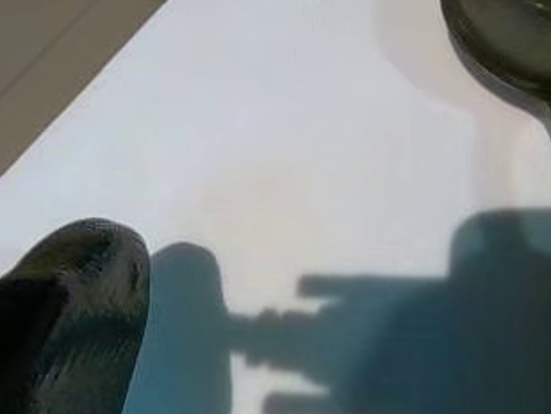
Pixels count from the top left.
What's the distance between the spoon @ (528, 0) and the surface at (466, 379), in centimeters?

It's about 7.5cm.

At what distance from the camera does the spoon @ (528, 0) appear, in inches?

About 5.2in.

